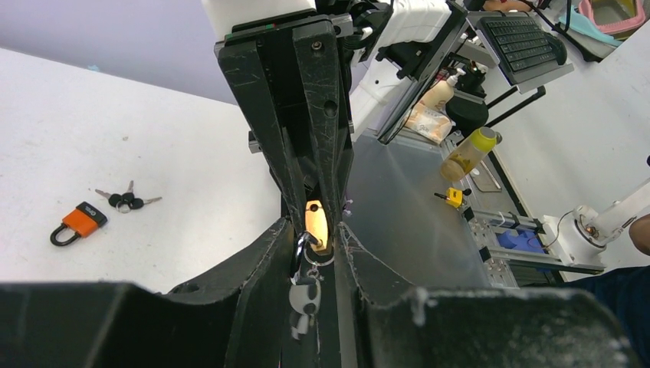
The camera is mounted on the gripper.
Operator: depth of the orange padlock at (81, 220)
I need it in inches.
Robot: ~19.9 inches.
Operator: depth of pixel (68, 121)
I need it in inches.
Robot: ~24.6 inches.
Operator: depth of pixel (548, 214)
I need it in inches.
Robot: ~87.9 inches.
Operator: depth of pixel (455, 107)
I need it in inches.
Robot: ~59.1 inches.
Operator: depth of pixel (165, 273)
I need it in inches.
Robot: ~20.7 inches.
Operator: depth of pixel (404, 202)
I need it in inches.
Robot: ~32.8 inches.
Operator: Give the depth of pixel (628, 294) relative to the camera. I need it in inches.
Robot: ~31.3 inches.
